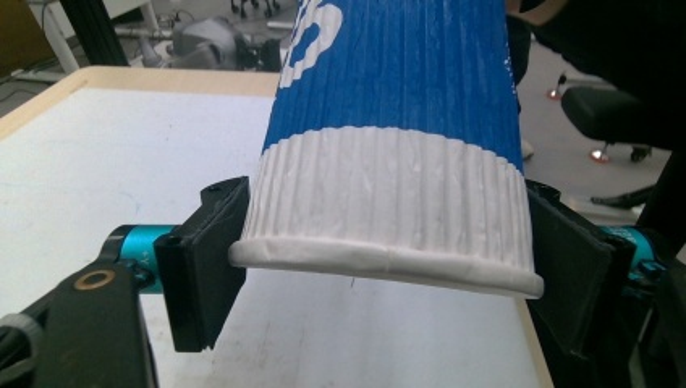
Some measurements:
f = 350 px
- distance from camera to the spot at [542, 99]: 193.6 centimetres
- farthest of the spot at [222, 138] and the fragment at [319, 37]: the spot at [222, 138]
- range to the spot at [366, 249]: 6.4 centimetres
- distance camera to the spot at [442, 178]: 7.0 centimetres
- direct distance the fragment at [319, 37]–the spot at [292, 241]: 5.0 centimetres
